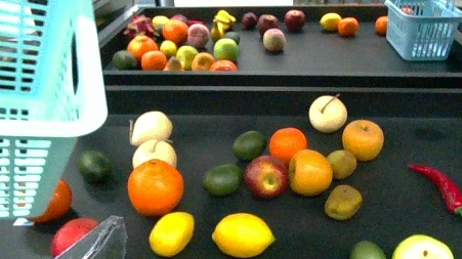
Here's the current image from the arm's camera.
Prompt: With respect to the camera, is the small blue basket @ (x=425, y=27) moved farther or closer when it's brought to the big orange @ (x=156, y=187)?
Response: closer

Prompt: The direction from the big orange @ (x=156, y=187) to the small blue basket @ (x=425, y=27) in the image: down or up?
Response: up

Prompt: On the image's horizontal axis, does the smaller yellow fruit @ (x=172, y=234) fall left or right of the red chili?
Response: left

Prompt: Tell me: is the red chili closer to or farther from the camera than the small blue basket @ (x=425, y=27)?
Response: closer

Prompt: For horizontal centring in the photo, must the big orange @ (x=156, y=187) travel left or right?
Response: right

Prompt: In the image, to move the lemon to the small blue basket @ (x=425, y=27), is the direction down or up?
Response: up

